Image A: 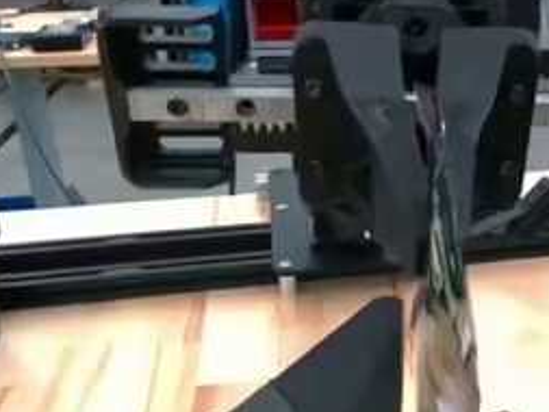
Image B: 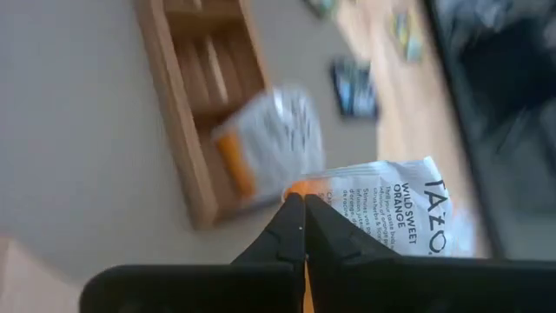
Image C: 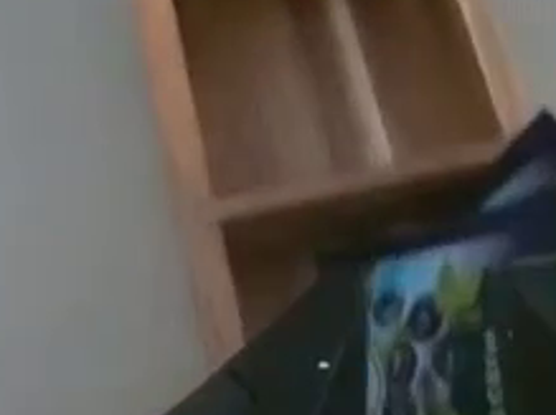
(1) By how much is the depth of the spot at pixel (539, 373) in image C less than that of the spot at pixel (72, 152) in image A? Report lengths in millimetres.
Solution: 2961 mm
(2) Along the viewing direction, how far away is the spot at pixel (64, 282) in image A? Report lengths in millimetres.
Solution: 557 mm
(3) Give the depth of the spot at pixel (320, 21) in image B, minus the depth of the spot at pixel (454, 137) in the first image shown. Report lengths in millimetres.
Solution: 179 mm
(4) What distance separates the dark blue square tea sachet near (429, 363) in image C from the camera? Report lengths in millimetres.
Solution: 147 mm
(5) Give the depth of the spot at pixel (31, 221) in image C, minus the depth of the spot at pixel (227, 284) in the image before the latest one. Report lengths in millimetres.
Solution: 180 mm
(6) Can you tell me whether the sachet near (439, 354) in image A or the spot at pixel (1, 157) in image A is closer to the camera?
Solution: the sachet near (439, 354) in image A
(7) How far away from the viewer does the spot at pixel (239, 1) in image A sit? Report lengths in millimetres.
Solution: 3791 mm
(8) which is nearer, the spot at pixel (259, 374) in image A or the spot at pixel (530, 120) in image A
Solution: the spot at pixel (530, 120) in image A
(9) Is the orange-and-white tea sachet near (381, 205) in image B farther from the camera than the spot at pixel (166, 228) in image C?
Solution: nope
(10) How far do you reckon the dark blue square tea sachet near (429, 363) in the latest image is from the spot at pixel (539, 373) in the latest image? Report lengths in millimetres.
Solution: 60 mm
